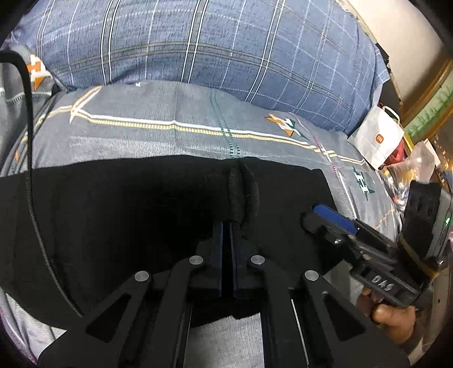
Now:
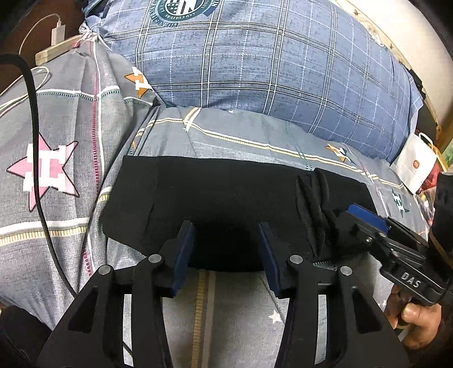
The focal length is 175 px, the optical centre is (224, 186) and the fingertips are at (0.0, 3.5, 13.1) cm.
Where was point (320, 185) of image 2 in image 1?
[244, 185]
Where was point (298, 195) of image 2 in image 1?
[210, 201]
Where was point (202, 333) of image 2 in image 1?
out of view
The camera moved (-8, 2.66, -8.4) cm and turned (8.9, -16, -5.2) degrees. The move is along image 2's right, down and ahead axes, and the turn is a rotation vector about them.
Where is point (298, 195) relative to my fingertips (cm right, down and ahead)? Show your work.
In image 1: (210, 201)
Lens distortion: too large to triangulate
Depth ≈ 22.3 cm
Right of the camera ≈ 10.1 cm
Down from the camera ≈ 1.3 cm
From the fingertips = (right, down, depth) − fingertips = (10.1, 1.3, 22.3) − (0.0, 3.5, 13.1) = (10.1, -2.2, 9.2) cm
Between the fingers? no
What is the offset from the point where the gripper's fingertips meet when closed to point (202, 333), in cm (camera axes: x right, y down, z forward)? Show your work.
In image 1: out of view, so can't triangulate
Depth ≈ 12.6 cm
Right of the camera ≈ -2.2 cm
Down from the camera ≈ 14.6 cm
From the fingertips = (right, down, depth) − fingertips = (-2.2, 14.6, 12.6) − (0.0, 3.5, 13.1) = (-2.2, 11.1, -0.5) cm
Between the fingers? no
